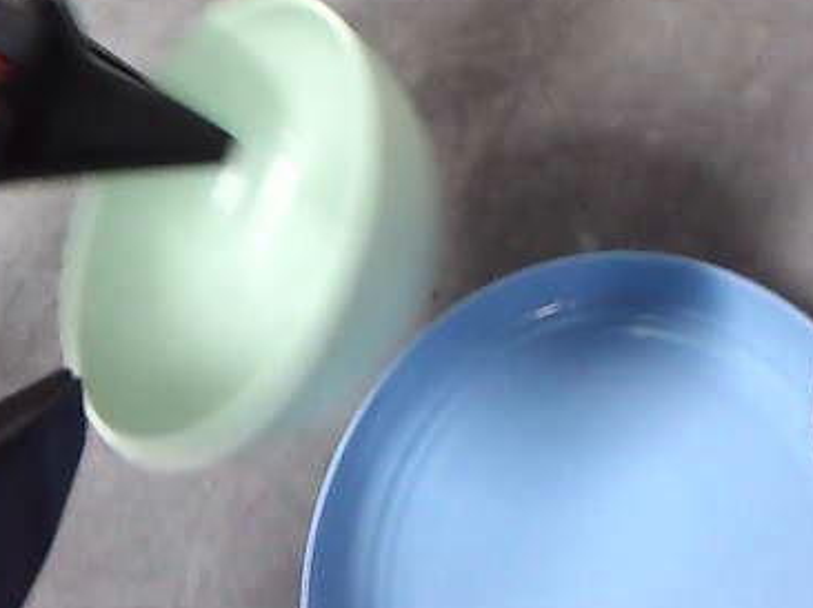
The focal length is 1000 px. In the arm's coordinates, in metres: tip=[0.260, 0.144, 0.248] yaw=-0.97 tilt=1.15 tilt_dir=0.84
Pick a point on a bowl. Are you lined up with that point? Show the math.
Bowl: at (243, 242)
Going straight down, the gripper lands: below the picture
Gap right in the picture ≈ -0.155 m
Gap up in the picture ≈ 0.161 m
Picture right, in the arm's axes = (cos(yaw), sin(yaw)) = (cos(-0.97), sin(-0.97)) = (0.565, -0.825)
Picture up, in the arm's axes = (-sin(yaw), cos(yaw)) = (0.825, 0.565)
Move = gap right × picture right + gap up × picture up = -0.155 × (0.565, -0.825) + 0.161 × (0.825, 0.565) = (0.045, 0.219) m
Goal = tip + move = (0.260, 0.144) + (0.045, 0.219) = (0.305, 0.363) m
Distance to move = √(0.045² + 0.219²) = 0.224 m
Lined up (within 0.02 m)? 0.224 ≥ 0.02, so no
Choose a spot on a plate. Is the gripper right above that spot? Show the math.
Plate: at (614, 498)
Going straight down, the gripper lands: below the picture
Gap right in the picture ≈ -0.049 m
Gap up in the picture ≈ 0.075 m
Picture right, in the arm's axes = (cos(yaw), sin(yaw)) = (cos(-0.97), sin(-0.97)) = (0.565, -0.825)
Picture up, in the arm's axes = (-sin(yaw), cos(yaw)) = (0.825, 0.565)
Move = gap right × picture right + gap up × picture up = -0.049 × (0.565, -0.825) + 0.075 × (0.825, 0.565) = (0.034, 0.083) m
Goal = tip + move = (0.260, 0.144) + (0.034, 0.083) = (0.294, 0.227) m
Distance to move = √(0.034² + 0.083²) = 0.090 m
Lined up (within 0.02 m)? 0.090 ≥ 0.02, so no
